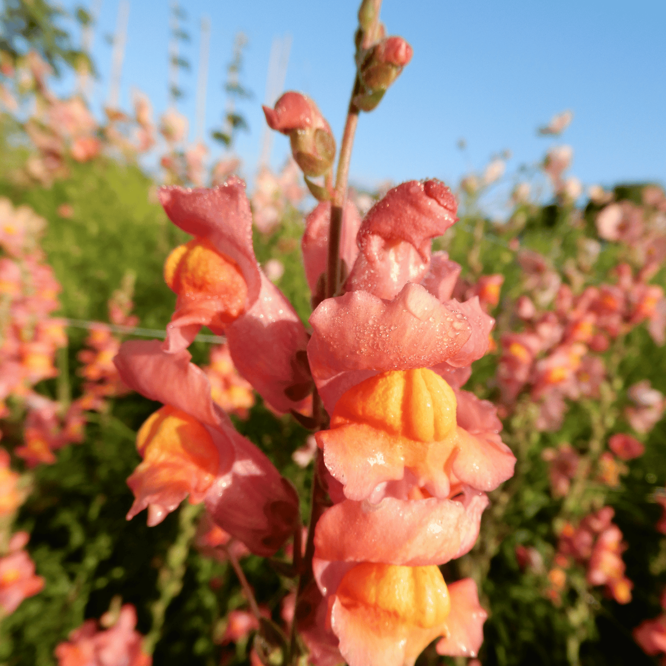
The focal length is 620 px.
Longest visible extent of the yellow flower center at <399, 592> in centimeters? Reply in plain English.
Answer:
About 1.7 cm.
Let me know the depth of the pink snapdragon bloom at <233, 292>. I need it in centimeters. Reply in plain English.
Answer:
11.1 cm or so.
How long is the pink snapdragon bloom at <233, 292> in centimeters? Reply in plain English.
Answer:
It's about 4.4 cm long.
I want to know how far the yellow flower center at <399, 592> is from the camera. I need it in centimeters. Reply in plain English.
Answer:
The depth is 9.5 cm.
